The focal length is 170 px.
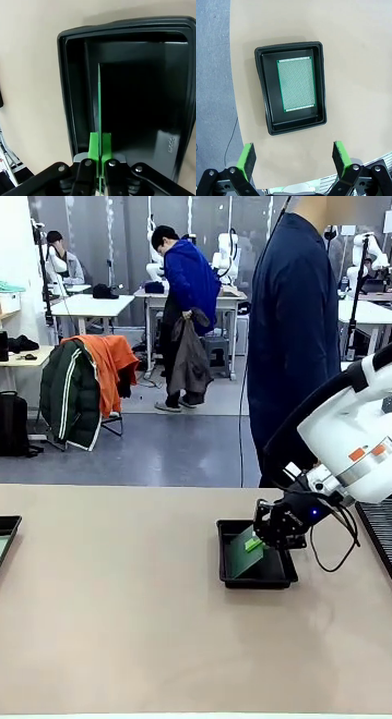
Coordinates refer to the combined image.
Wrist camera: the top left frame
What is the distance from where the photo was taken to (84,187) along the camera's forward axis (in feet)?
0.270

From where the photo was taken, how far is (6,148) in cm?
162.8

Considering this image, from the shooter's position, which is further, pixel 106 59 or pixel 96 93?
pixel 96 93

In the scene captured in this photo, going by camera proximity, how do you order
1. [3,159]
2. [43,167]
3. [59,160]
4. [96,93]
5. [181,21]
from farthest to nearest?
[3,159] → [43,167] → [59,160] → [96,93] → [181,21]

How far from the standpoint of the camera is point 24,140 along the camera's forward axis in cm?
46.6

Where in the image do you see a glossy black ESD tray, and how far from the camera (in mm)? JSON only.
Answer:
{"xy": [136, 97], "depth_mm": 158}

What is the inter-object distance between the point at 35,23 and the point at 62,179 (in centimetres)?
24.5

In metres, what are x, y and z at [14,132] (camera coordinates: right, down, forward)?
(-0.275, 0.114, 0.519)

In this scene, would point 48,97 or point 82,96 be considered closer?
point 82,96

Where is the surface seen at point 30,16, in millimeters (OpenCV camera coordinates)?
(-116, -139, 257)

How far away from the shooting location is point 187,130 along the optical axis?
0.347 ft

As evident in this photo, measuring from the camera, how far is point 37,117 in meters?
0.338

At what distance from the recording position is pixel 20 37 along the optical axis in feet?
0.993

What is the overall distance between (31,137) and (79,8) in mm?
341

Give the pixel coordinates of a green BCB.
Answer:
[99, 101]

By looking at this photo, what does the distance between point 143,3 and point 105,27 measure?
41mm

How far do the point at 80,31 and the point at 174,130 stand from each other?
0.119 metres

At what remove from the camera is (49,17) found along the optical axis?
22.1 cm

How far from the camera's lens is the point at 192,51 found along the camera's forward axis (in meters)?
0.089
